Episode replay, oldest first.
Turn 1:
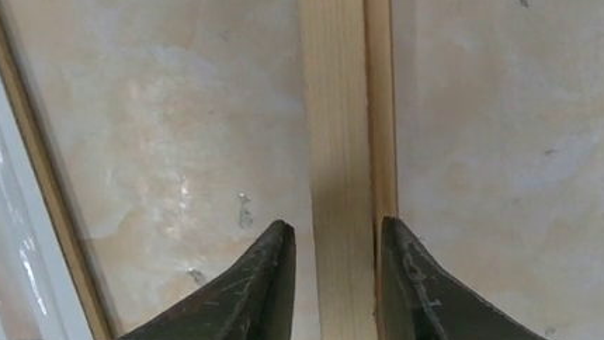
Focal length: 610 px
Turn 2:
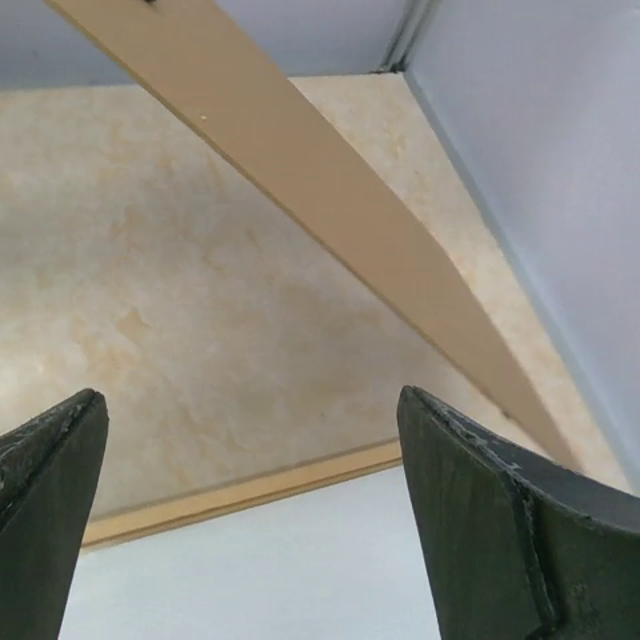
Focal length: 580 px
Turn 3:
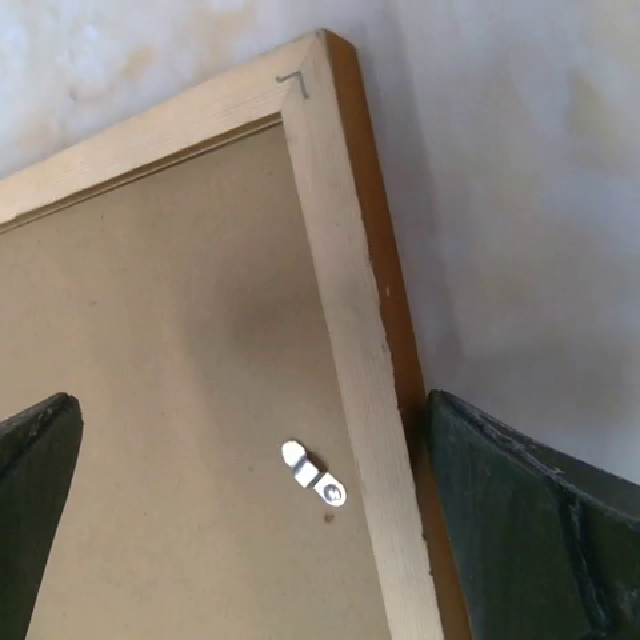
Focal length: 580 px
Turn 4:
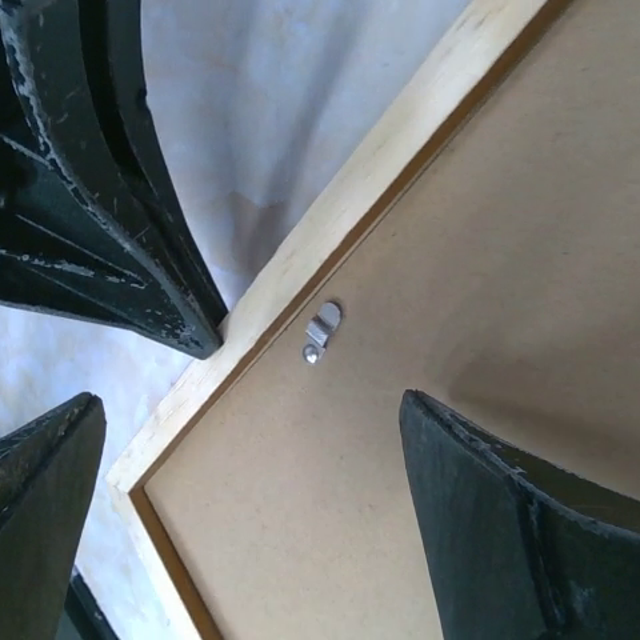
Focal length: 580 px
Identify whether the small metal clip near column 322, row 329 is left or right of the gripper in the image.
right
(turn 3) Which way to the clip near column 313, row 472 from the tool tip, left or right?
right
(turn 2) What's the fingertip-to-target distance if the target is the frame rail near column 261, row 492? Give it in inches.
14.8
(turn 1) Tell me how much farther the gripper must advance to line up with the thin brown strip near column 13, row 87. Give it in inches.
1.5
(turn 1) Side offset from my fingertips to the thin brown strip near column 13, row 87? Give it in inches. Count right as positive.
-3.5
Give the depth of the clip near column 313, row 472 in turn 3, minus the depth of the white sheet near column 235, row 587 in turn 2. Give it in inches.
-11.9
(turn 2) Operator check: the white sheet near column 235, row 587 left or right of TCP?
left
